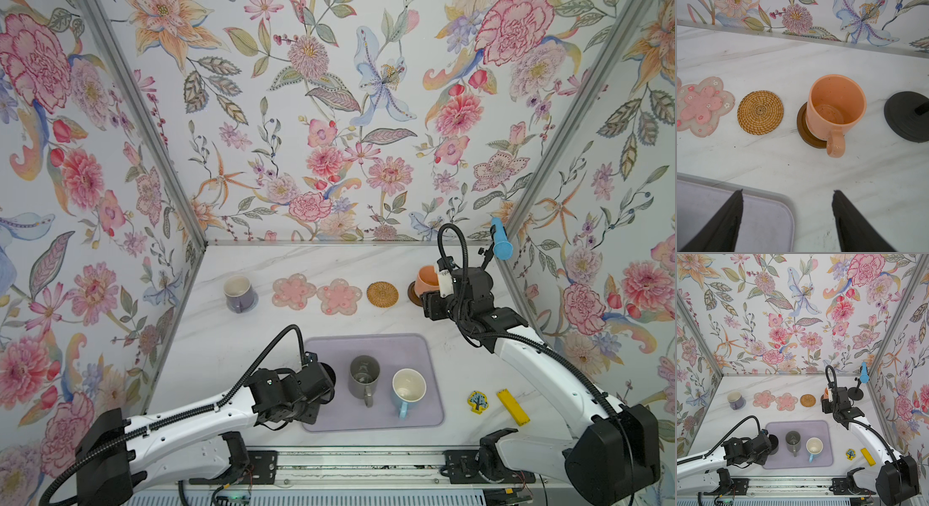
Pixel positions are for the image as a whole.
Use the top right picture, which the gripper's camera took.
- need to line the fingers up with the brown disc at (x=803, y=128), which way, left or right?
- Right.
- How far off is the brown disc at (x=803, y=128) from whoever took this picture? Roughly is fine.
- 30 cm.
